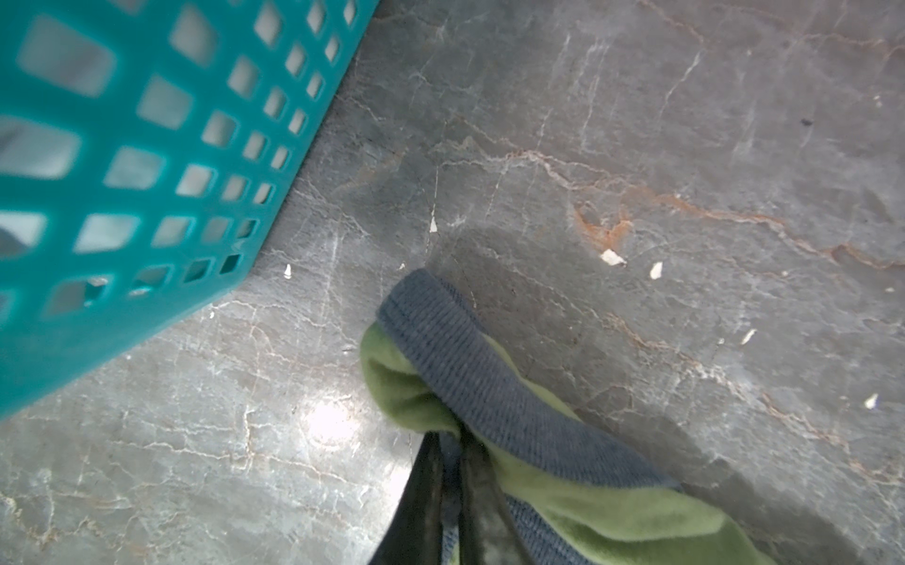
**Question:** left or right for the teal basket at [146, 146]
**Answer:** left

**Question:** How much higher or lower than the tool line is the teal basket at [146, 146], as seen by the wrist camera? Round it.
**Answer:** 8 cm up

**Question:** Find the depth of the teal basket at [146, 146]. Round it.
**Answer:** around 5 cm

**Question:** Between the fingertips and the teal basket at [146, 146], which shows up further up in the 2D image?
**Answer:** the teal basket at [146, 146]

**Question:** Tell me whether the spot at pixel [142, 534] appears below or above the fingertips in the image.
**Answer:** below

